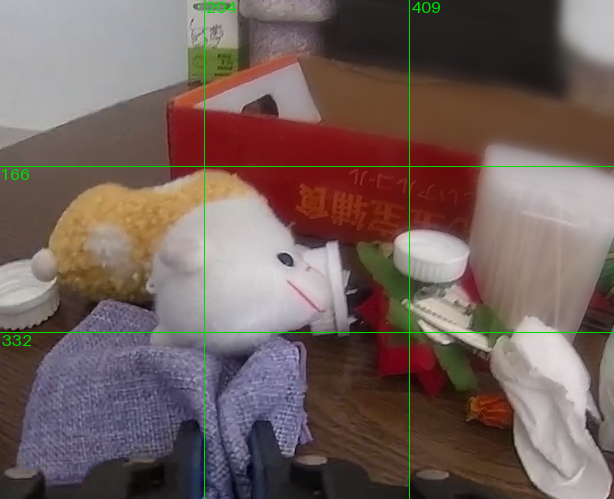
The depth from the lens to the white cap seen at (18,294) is 23.5 cm.
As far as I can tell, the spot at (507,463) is 19.1 cm from the camera.
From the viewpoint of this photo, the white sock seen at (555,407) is 18.9 cm away.
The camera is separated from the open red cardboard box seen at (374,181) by 30.4 cm.
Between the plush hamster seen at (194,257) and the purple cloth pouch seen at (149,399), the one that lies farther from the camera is the plush hamster.
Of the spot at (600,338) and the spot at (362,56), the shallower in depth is the spot at (600,338).
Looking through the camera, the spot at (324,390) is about 22.1 cm away.
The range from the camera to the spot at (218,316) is 17.9 cm.
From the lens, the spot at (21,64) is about 100.6 cm away.
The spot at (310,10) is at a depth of 63.7 cm.
